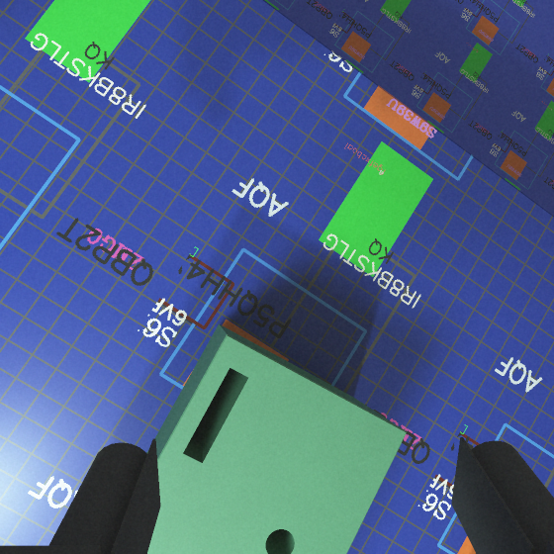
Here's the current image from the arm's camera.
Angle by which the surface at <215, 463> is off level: 0 degrees
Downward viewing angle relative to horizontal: 80 degrees
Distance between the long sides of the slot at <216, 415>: 9 mm
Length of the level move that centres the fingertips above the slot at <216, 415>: 19 mm
